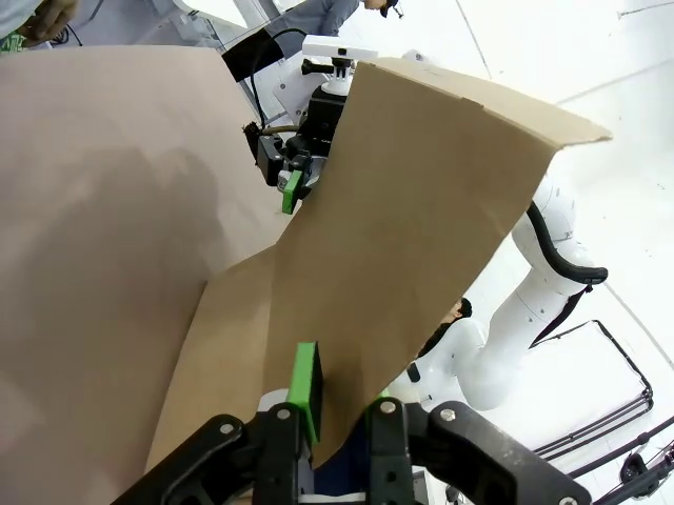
Input: How far is the lid at pixel 421,210 from me, looking through this camera in cm? Reply in plain English.
Output: Maybe 13 cm.
Input: What distance separates the spot at 112,36 from the camera in cm? Reply in plain English.
Output: Roughly 152 cm.
Input: how far between the lid at pixel 421,210 and the spot at 565,354
[cm] Reply in plain English.
Output: ~312 cm
Input: How far from the spot at 84,327 is the spot at 633,86 in cm? Reply in plain English.
Output: Somewhere around 507 cm.
Input: how far apart the spot at 613,51 and the spot at 574,39
[cm] Reply in plain English.
Output: Best guess: 54 cm.
Input: Please identify which of the spot at 565,354 and the spot at 84,327 is nearest the camera. Reply in plain English.
Output: Looks like the spot at 84,327.
